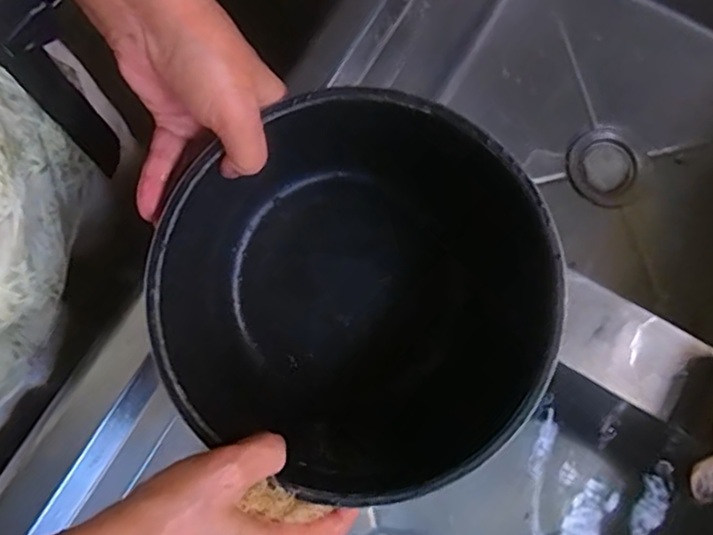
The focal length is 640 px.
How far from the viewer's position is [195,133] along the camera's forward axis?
372 millimetres

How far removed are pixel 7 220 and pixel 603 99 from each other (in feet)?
2.51

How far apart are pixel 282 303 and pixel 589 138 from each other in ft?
1.79

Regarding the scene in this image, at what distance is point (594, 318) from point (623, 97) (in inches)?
18.83

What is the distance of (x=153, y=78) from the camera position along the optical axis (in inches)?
13.00

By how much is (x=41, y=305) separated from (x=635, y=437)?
57.5 centimetres

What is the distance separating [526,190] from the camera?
0.36 meters

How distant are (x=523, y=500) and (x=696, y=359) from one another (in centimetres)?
25.3

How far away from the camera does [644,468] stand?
0.67 m

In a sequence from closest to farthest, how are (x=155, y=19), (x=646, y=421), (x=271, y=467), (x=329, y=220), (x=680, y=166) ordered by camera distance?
(x=155, y=19) → (x=271, y=467) → (x=329, y=220) → (x=646, y=421) → (x=680, y=166)

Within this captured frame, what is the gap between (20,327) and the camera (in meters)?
0.44

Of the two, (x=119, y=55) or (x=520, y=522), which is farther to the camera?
(x=520, y=522)

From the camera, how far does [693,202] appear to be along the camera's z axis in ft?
2.65

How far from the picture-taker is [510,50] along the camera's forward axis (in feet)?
2.90

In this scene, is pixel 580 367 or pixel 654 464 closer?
pixel 580 367

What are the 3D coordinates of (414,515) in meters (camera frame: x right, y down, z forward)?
(0.064, 0.272, 0.711)

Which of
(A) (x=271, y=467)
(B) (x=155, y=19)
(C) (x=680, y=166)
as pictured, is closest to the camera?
(B) (x=155, y=19)

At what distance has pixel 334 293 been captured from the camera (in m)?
0.52

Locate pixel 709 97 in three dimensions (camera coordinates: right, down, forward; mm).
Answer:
(481, -232, 862)

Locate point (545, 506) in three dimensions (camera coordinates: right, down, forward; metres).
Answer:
(0.198, 0.250, 0.676)

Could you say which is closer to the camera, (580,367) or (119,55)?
(119,55)

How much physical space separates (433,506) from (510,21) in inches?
25.37

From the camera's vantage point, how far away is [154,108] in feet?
1.18
